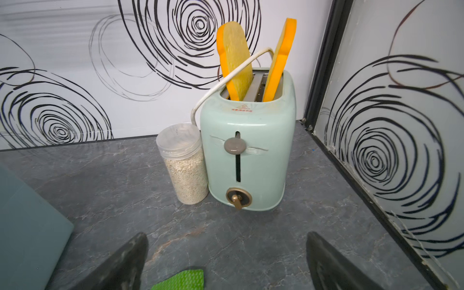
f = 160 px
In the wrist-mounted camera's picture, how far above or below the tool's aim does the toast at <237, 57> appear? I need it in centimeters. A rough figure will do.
9 centimetres up.
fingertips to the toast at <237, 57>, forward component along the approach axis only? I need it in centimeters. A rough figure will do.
Roughly 22 centimetres.
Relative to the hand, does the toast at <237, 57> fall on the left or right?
Right.
